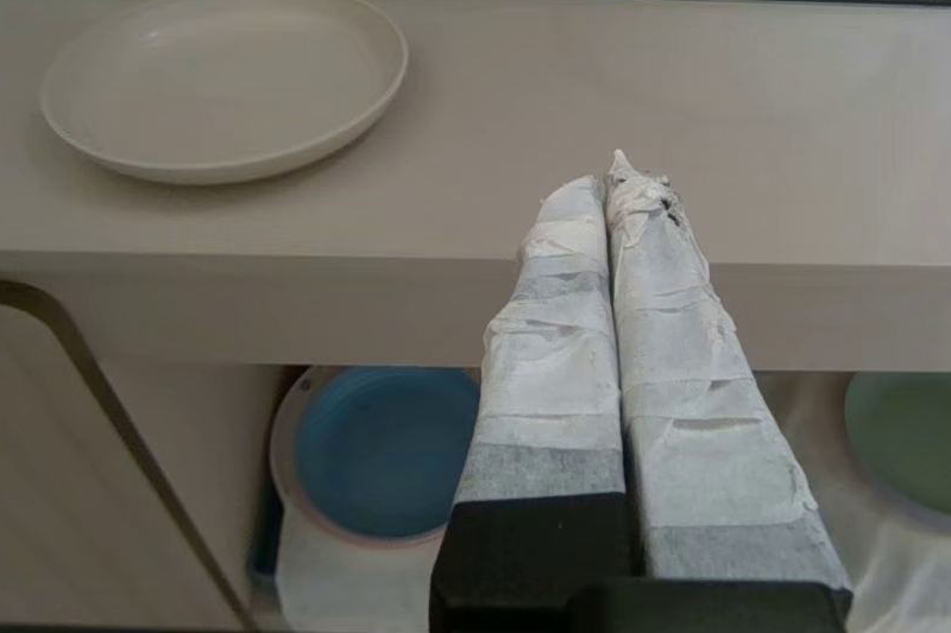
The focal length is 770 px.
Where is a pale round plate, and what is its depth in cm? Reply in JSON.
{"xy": [234, 77], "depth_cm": 45.2}
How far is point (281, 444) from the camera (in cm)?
71.9
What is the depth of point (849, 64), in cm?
48.5
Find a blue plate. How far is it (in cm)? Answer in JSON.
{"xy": [388, 422], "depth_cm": 74.9}
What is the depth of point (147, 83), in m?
0.446
